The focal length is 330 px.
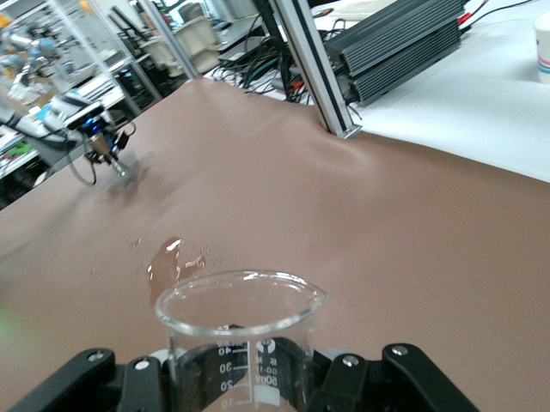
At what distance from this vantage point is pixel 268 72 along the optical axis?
44.32 inches

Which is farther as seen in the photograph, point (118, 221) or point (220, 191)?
point (118, 221)

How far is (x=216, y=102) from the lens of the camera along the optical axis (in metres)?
1.14

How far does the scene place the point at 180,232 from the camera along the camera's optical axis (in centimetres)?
63.4

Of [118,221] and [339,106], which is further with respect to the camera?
[118,221]

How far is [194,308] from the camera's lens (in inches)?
5.44

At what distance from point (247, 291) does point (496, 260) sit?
29.1 centimetres

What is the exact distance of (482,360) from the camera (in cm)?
27.5

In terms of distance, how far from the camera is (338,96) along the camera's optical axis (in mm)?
576

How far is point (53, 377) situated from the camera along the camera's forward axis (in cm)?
9.1

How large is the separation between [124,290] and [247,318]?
51.0 cm

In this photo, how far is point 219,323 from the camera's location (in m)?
0.15

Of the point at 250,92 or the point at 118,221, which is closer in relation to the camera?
the point at 118,221

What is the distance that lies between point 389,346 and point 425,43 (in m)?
0.71

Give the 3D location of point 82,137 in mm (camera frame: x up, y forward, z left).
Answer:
(204, 966, 571)

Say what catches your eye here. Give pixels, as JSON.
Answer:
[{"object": "glass cup", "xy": [241, 335]}]

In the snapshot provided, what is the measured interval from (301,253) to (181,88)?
1323mm

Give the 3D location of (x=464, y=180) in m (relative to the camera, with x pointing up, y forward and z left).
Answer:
(0.034, 0.417, -0.237)
